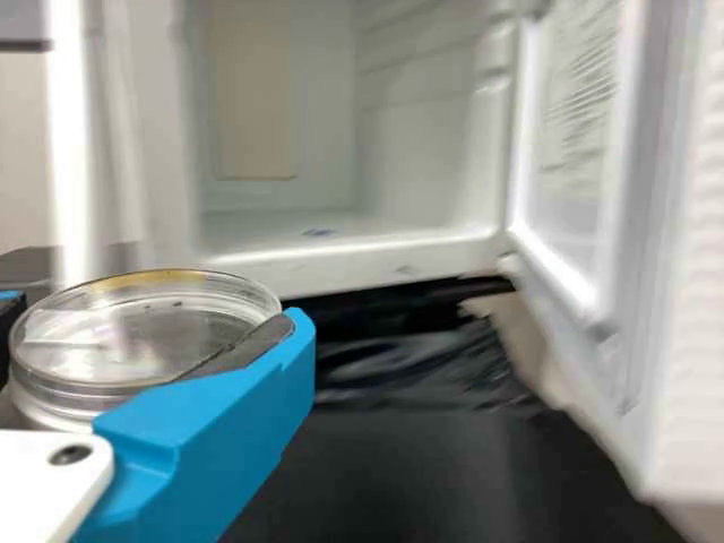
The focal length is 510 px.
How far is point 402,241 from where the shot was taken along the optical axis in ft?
1.340

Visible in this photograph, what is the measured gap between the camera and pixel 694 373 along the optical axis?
0.159m

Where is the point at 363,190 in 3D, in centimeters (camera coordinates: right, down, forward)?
(0.3, -10.5, 66.5)

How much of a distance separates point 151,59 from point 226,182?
330mm

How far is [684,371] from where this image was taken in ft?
0.524

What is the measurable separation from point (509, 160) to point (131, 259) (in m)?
0.326

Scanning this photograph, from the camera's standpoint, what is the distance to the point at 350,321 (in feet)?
1.458

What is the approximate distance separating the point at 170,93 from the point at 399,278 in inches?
8.37

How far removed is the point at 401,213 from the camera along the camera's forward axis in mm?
594

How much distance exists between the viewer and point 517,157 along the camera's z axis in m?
0.447

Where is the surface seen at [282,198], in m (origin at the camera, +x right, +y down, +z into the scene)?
(-0.102, -0.093, 0.654)

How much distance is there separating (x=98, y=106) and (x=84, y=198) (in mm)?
52

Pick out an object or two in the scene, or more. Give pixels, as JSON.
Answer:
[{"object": "incubator", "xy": [420, 137]}, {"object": "petri dish", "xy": [136, 328]}]

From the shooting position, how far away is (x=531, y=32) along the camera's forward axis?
0.412 meters

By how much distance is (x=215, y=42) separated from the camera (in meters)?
0.567
